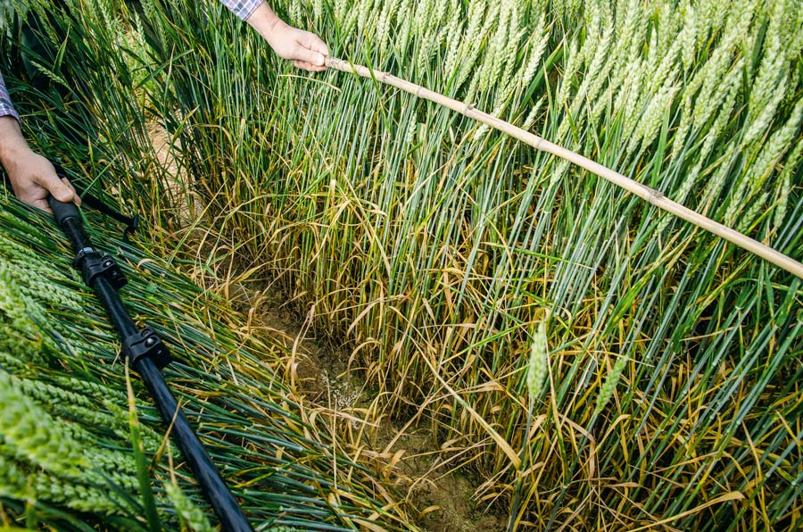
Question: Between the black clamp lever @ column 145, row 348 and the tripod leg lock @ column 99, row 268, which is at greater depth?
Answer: The tripod leg lock.

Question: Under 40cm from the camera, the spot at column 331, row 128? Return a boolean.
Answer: False

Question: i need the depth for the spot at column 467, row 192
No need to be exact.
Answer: 69cm.

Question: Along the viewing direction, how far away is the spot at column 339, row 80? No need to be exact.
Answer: 80cm.

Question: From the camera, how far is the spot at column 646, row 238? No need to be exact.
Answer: 53cm.

